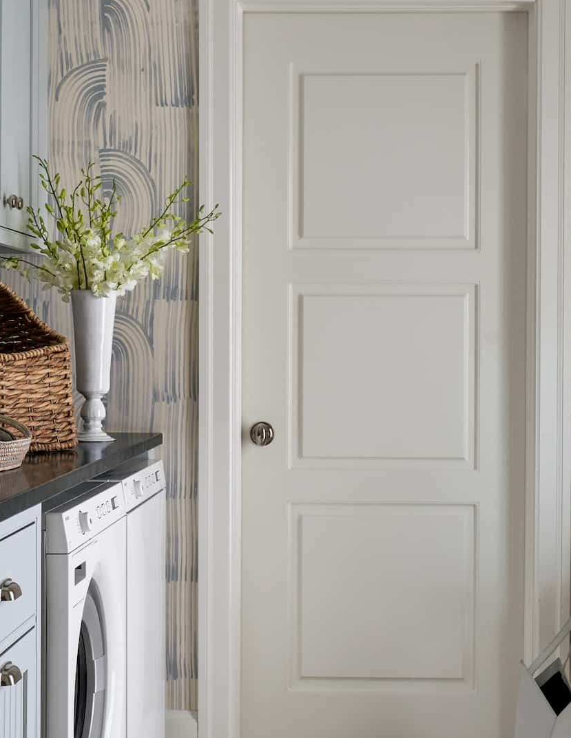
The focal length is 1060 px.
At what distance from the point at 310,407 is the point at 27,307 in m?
0.87

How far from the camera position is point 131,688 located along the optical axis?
2288mm

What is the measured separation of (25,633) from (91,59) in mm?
1727

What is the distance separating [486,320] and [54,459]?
1.29 metres

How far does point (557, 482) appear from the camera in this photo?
2808 millimetres

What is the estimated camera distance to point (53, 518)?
1.80 metres

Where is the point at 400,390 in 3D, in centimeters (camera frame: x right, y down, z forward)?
(32, 6, 291)

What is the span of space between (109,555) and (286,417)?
3.16 feet

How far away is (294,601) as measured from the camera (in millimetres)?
2955

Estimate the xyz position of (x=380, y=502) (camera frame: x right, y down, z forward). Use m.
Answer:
(0.26, 0.37, 2.92)

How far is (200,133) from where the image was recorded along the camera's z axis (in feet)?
9.32

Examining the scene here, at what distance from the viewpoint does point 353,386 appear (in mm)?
2926

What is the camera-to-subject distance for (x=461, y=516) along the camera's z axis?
2.92m

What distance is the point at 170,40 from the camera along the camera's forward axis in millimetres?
2869

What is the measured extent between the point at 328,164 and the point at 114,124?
1.94 feet

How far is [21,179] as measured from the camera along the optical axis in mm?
2624

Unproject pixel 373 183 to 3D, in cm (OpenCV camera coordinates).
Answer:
(24, -51, 290)

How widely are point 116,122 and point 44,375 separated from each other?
911mm
